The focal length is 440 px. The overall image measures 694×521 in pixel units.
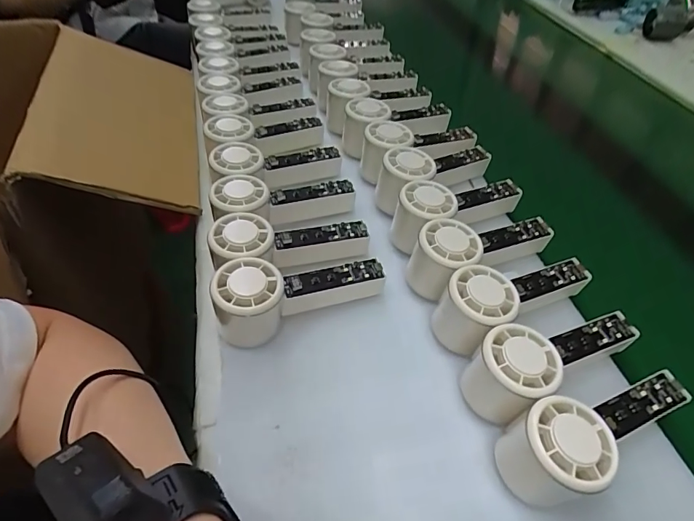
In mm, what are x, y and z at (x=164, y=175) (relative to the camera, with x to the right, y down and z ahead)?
(-314, -147, 754)

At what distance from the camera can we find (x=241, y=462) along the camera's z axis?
0.32 metres

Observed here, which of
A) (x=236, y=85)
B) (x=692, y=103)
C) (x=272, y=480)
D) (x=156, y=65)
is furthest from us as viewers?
(x=692, y=103)

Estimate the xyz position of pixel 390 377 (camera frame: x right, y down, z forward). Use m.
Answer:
(0.035, 0.094, 0.352)

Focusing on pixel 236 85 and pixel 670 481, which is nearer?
pixel 670 481

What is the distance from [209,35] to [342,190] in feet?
1.35

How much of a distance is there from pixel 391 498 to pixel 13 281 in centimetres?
38.7

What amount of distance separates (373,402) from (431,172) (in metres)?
0.24

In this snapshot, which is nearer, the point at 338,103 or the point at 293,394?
the point at 293,394

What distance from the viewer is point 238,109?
52.4 cm

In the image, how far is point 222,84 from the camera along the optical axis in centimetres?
57.9

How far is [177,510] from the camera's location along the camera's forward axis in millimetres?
210

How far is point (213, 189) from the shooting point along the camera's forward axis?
1.405 ft

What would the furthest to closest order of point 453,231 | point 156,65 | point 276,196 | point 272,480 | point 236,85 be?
point 156,65 → point 236,85 → point 276,196 → point 453,231 → point 272,480

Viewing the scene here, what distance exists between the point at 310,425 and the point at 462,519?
0.12 meters

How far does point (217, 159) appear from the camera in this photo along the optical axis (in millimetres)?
459

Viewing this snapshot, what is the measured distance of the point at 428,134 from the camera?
54.2 cm

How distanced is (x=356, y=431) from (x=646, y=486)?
21.0 centimetres

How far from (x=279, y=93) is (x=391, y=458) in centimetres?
48.9

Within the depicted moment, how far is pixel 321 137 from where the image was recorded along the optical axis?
0.57 m

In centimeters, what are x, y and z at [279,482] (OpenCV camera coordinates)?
(-4.7, 15.5, 30.8)

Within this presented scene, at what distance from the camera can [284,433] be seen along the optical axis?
32.8 centimetres
